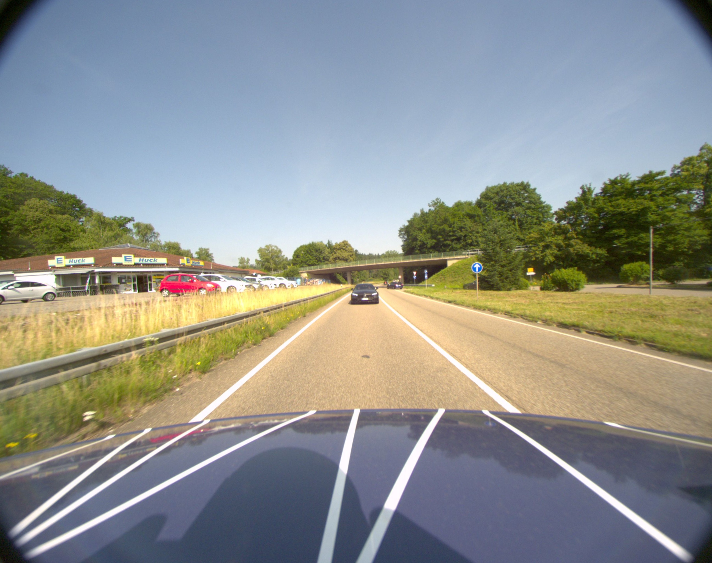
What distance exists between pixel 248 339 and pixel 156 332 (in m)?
1.84

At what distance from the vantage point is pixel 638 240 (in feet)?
99.6

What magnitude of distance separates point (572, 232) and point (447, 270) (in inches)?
737

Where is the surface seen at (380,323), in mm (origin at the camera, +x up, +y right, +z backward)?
(-1531, 889, -9720)

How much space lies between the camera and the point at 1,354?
3.68 m

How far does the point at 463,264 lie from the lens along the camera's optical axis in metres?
47.3

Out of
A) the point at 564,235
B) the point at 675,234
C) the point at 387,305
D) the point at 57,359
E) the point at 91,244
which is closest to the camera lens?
the point at 57,359

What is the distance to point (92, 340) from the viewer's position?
3.97 metres

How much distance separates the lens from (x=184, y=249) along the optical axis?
78887 mm

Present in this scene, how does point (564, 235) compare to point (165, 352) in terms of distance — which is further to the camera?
point (564, 235)

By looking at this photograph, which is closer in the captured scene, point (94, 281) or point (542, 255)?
point (94, 281)

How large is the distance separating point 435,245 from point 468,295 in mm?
45195

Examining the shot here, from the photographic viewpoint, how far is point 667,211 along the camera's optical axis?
29009mm

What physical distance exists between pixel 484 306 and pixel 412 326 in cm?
618

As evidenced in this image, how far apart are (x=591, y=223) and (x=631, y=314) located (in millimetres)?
33930

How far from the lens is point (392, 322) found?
32.5 feet

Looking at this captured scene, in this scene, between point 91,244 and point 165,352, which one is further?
point 91,244

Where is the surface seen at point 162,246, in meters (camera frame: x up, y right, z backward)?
(10.49, -54.50, -69.80)

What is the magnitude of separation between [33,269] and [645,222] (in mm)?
70187

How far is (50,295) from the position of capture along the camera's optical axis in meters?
16.7

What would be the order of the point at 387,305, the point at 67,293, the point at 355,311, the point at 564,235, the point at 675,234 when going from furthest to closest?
the point at 564,235 → the point at 675,234 → the point at 67,293 → the point at 387,305 → the point at 355,311

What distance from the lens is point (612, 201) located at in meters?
33.5

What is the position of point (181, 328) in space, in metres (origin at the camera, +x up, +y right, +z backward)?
(-1.07, -4.28, -6.09)
